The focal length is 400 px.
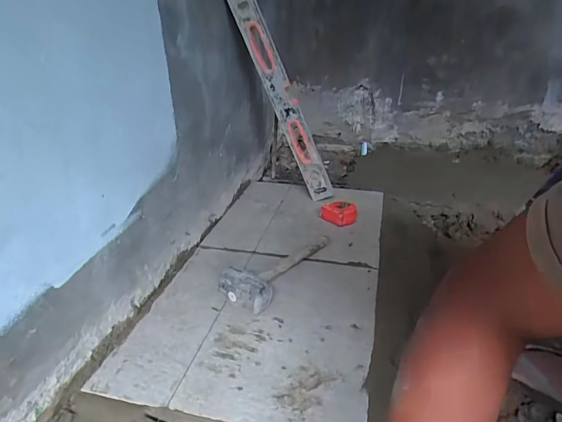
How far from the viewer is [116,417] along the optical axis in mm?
532

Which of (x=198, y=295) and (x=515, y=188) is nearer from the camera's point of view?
(x=198, y=295)

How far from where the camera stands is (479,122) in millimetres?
1426

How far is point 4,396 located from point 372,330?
0.508 meters

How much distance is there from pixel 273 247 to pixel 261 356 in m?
0.350

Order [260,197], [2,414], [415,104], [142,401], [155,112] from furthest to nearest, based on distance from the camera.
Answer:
[415,104]
[260,197]
[155,112]
[142,401]
[2,414]

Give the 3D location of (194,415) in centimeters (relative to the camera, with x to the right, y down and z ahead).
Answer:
(-11.3, 26.8, 53.0)

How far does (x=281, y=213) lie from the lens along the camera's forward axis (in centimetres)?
100.9

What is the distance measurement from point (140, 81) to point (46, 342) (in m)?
0.415

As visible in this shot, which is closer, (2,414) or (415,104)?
(2,414)

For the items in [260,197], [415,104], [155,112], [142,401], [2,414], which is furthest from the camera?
[415,104]

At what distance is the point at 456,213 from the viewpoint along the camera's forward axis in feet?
3.671

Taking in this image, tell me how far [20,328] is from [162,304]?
271 millimetres

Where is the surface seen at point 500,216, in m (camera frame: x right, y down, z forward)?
(0.602, 0.015, 1.109)

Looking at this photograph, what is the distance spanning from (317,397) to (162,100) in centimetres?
55.6

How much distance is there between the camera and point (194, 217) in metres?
0.885

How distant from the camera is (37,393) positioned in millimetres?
504

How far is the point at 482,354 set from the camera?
0.969ft

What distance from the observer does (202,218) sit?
3.039 ft

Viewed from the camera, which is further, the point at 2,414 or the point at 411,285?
the point at 411,285

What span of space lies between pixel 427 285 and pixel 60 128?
0.671 meters

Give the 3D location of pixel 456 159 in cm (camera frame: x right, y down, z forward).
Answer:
(63.6, -18.8, 146.8)

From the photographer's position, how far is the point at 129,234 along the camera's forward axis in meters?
0.663
